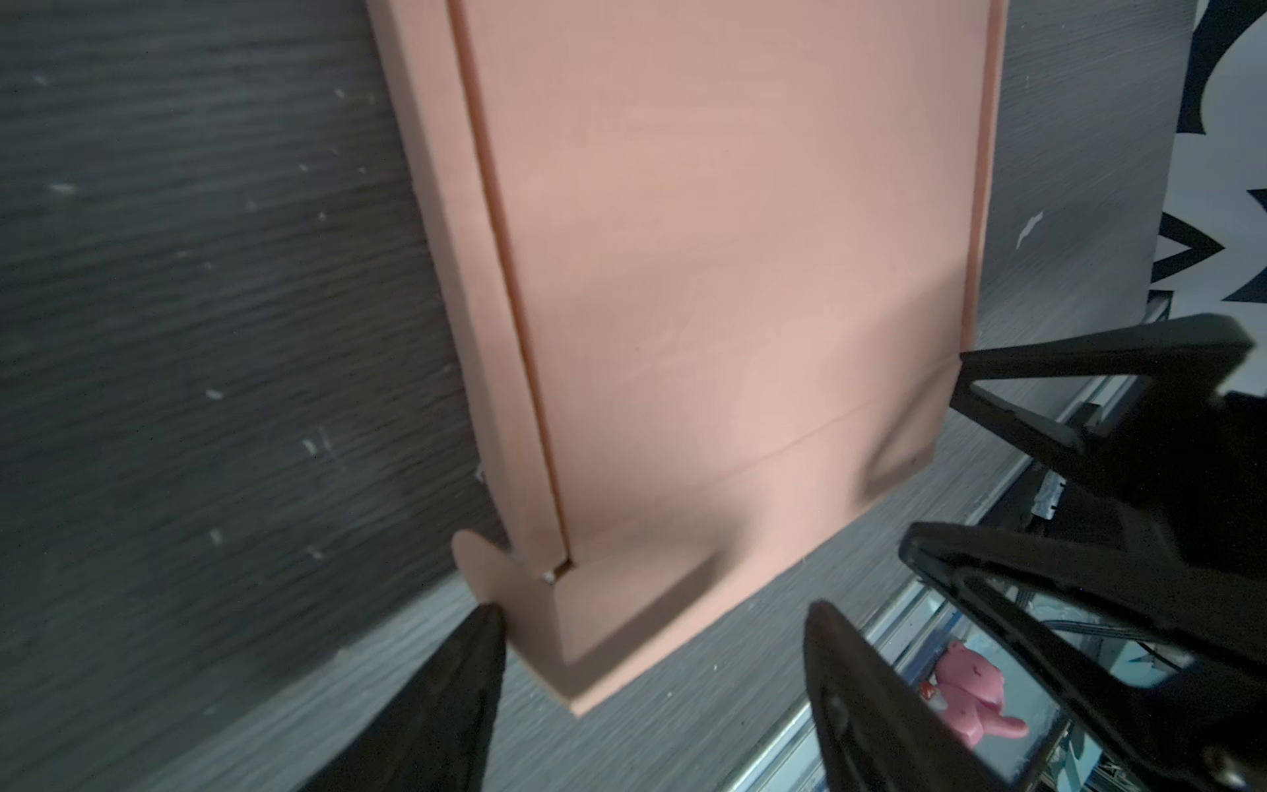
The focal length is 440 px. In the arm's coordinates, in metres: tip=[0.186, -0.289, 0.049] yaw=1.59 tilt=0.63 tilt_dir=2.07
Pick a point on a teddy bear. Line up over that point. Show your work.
Teddy bear: pixel (965, 697)
Going straight down, the gripper lands at: (642, 630)
Error right in the image ≈ 0.228 m
Error up in the image ≈ -0.149 m
Image right, in the arm's axes = (cos(yaw), sin(yaw)) = (cos(1.59), sin(1.59)) = (-0.019, 1.000)
Image up, in the arm's axes = (-sin(yaw), cos(yaw)) = (-1.000, -0.019)
Move = error right · image right + error up · image up = 0.228 · (-0.019, 1.000) + (-0.149) · (-1.000, -0.019) = (0.145, 0.231) m
New position = tip + move = (0.186, -0.289) + (0.145, 0.231) = (0.331, -0.058) m
Distance to move = √(0.145² + 0.231²) = 0.273 m
Lined up to begin with (within 0.02 m)? 0.273 ≥ 0.02, so no
